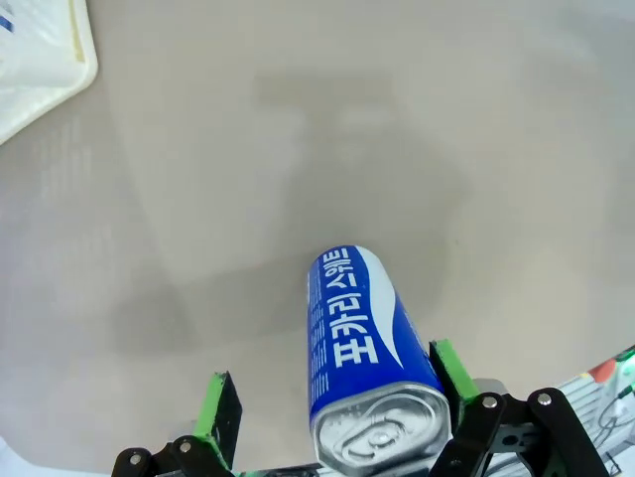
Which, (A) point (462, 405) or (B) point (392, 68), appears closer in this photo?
(A) point (462, 405)

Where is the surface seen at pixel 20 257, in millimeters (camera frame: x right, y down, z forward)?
(-210, 8, 199)

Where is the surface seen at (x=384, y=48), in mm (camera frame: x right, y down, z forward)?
(42, -115, 185)

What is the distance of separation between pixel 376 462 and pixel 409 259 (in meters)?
0.153

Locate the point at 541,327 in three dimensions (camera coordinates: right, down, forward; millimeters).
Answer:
(201, 71, 265)

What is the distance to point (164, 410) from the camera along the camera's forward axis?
249 millimetres

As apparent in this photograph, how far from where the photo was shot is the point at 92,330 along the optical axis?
0.221 m

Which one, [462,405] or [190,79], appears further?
[190,79]

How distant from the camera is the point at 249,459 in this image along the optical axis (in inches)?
10.85

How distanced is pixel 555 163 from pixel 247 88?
0.219 m

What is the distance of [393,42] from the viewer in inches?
7.27

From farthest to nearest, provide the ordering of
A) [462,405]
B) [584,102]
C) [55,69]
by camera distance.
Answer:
[584,102] > [55,69] > [462,405]

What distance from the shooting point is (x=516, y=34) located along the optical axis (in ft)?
0.610

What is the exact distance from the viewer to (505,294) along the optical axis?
0.811ft

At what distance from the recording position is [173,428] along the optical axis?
10.08 inches

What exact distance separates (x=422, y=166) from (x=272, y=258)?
0.355ft

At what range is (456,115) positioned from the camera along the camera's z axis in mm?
202

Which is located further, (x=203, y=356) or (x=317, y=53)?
(x=203, y=356)

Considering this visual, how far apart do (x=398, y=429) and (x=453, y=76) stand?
0.198m

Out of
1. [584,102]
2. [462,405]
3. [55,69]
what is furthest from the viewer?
[584,102]

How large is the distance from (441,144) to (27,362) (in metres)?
0.359

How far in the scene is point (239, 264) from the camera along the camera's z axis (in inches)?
8.58

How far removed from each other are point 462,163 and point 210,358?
213mm
